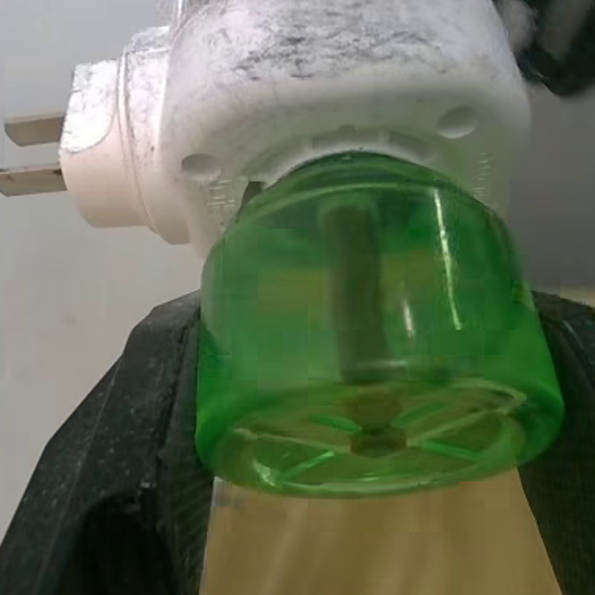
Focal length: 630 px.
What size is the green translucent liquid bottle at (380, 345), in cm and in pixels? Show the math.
Real span ≈ 4.2 cm
Edge pixels: (380, 157), (380, 494)
Apparent span = 494 - 157 = 337 px
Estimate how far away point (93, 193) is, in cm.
9.4
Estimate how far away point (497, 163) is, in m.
0.081
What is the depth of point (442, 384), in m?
0.061
